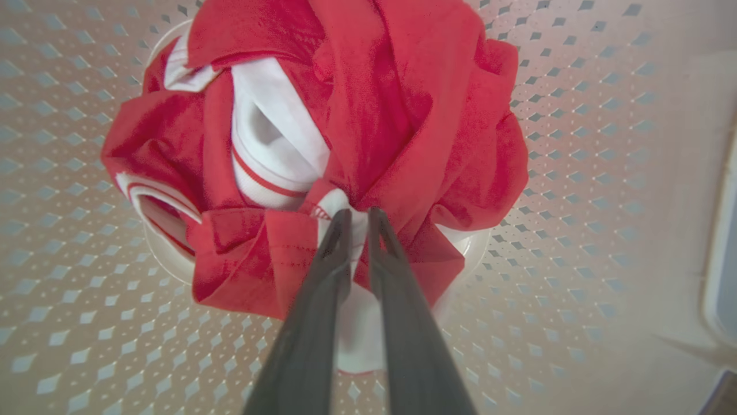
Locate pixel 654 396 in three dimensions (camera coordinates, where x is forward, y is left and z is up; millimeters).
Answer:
(112, -123, -83)

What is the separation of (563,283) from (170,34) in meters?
0.279

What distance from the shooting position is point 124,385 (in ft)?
0.401

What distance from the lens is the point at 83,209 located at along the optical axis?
13.6 centimetres

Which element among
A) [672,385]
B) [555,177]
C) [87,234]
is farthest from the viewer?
[555,177]

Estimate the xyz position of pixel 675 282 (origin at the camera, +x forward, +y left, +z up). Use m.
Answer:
(0.119, -0.138, -0.036)

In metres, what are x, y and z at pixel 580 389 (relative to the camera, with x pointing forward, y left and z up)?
(0.133, -0.105, -0.092)

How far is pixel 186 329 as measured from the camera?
6.27 inches

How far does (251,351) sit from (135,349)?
0.057 m

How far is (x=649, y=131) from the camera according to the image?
13.3 centimetres

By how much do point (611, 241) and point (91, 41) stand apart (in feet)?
0.915

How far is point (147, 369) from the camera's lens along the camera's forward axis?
133 mm

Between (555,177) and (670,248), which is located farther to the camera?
(555,177)

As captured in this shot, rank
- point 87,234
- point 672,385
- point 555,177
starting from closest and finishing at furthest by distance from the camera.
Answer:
point 672,385
point 87,234
point 555,177

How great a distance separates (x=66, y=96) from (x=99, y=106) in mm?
16

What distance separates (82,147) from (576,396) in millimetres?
268

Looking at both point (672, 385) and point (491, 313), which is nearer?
point (672, 385)

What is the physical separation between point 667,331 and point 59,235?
277 mm

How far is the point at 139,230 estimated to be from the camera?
0.564ft

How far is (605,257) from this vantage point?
0.496 ft

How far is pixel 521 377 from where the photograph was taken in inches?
5.97

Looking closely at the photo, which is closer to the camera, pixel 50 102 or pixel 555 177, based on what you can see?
pixel 50 102

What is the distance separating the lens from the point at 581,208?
6.57 inches
